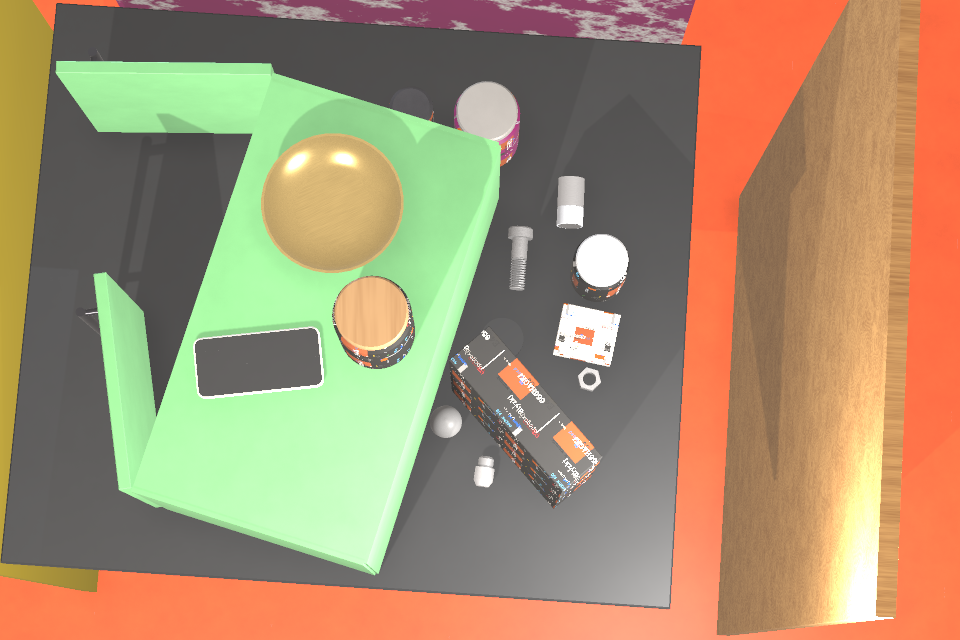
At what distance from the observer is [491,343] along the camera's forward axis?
2.52 m

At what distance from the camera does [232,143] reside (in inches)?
112.21

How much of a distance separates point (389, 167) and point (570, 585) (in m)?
0.60

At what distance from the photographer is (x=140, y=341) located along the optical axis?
9.005ft

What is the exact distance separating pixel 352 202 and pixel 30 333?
52.4 cm

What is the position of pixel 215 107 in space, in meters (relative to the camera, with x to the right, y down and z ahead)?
(-0.319, -0.257, 2.716)

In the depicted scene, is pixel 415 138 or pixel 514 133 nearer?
pixel 415 138

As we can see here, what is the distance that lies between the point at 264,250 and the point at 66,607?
1.36m

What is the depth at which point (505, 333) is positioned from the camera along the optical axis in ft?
9.19

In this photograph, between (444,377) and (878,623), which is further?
(878,623)

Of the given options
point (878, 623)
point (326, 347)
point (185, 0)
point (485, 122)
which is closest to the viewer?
point (326, 347)

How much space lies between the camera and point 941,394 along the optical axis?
3746 mm

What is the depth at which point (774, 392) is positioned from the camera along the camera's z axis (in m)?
3.13

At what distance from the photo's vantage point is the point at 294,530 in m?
2.48

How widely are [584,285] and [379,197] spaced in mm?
326

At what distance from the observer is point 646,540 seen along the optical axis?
277.5 cm

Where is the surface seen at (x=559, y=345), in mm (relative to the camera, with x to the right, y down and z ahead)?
(98, 32, 2785)
